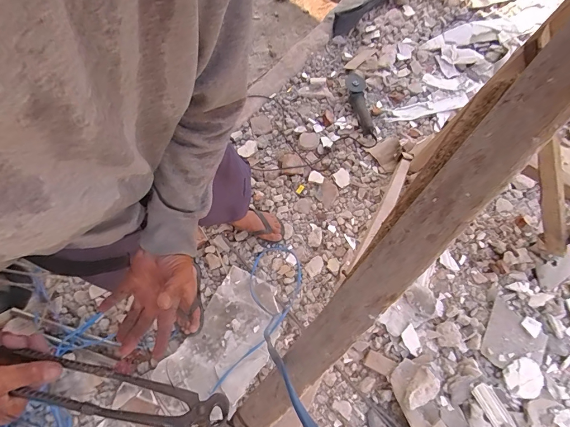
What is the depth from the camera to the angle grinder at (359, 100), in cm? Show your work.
Edge pixels: (353, 71), (366, 134)
Actual size parallel to the image plane ≈ 29.2 cm
Size in the image = sqrt((366 - 353)^2 + (134 - 71)^2) = 64 px
Focal length ≈ 330 px
Distance from the camera = focal length * actual size / size in the image = 330 * 29.2 / 64 = 150.6 cm
